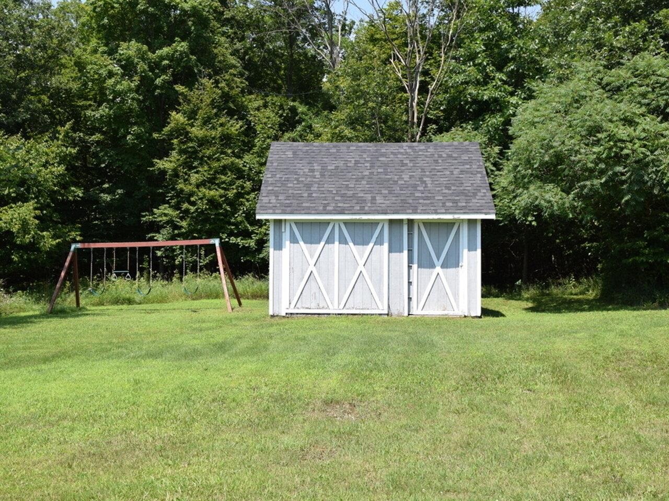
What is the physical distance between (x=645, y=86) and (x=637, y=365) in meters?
11.3

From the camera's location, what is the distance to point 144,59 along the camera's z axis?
2970cm

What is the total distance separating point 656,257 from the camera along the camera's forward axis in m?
19.0

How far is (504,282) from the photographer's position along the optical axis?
96.7 feet

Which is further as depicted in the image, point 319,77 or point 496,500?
point 319,77

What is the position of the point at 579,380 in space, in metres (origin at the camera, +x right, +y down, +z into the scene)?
(3.04, 1.62, 8.93)

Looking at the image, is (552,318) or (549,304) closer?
(552,318)

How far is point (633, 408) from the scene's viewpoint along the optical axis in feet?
25.2

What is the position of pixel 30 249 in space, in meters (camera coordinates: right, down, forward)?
(-10.89, -0.05, 25.75)

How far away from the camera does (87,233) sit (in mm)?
30500

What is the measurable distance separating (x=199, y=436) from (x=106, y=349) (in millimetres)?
5784

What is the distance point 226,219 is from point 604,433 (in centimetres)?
2385

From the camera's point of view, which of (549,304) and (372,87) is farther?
(372,87)

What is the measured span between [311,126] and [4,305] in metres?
16.5

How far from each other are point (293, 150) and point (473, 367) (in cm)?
1182

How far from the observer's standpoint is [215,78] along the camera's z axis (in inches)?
1235

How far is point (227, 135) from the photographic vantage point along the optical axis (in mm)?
30438

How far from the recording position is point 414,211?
57.2 ft

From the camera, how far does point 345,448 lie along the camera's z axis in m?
6.44

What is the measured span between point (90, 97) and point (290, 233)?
54.0 ft

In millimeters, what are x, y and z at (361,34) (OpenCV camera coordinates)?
(1240, -9769, 32531)

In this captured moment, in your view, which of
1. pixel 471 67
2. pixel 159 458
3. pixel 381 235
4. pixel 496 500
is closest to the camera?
pixel 496 500

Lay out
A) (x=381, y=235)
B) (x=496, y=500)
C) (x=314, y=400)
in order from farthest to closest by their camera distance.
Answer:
(x=381, y=235) > (x=314, y=400) > (x=496, y=500)
